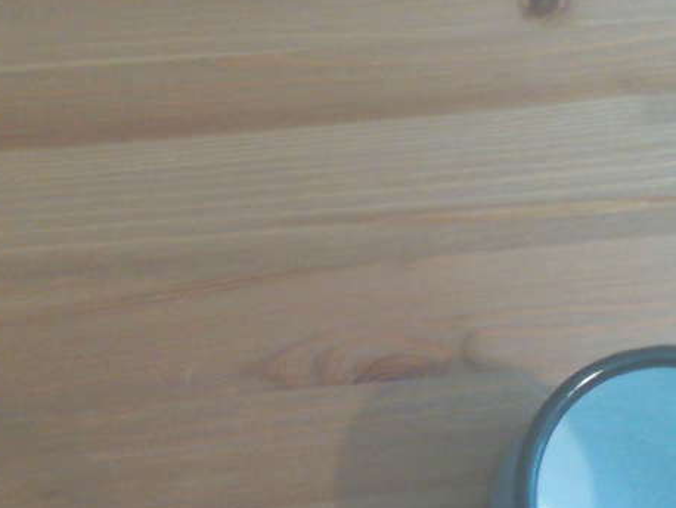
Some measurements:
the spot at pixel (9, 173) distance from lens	343 mm.
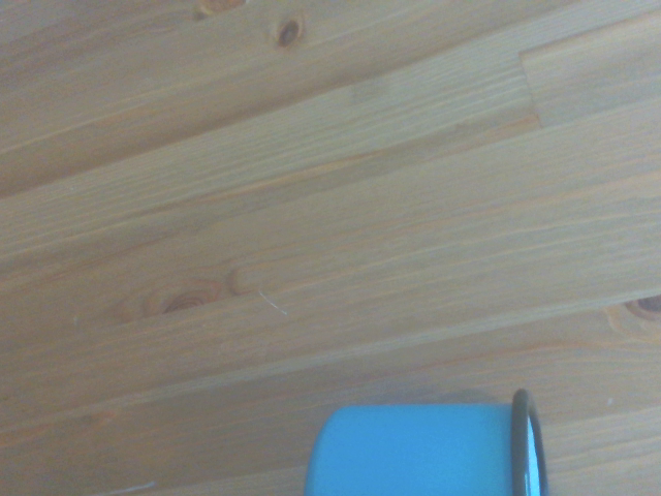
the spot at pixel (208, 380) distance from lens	333 mm.
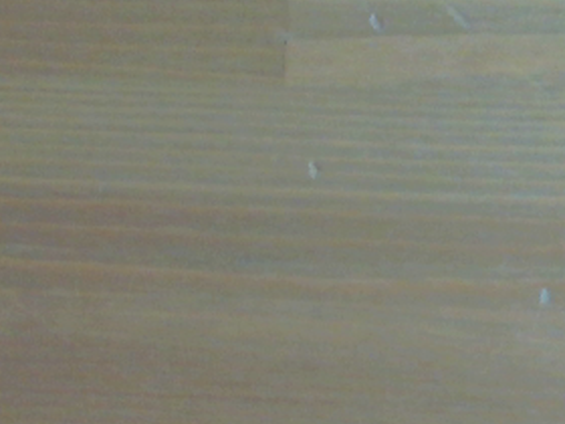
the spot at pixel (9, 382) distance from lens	249 mm.
